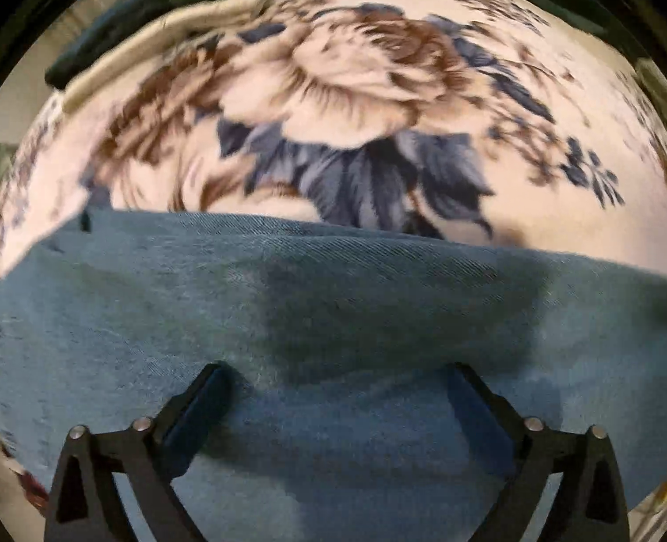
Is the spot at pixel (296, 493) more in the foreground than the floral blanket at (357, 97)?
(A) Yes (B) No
A

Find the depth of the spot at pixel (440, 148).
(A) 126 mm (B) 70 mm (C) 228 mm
A

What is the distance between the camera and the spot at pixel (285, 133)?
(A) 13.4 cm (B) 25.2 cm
A

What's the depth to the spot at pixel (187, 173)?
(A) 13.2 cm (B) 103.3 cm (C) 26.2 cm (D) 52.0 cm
A

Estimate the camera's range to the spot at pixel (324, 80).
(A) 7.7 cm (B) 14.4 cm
B

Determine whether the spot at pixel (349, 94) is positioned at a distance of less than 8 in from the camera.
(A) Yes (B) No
A

